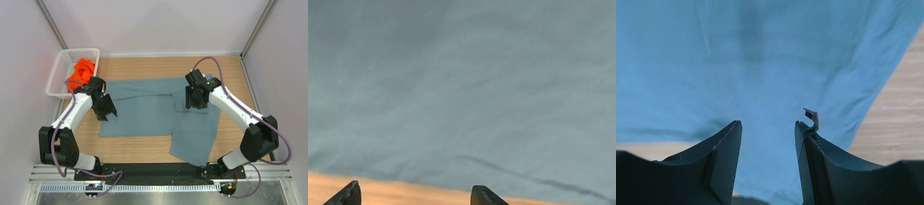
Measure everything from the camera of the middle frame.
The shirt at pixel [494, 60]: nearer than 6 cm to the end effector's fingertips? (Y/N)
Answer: N
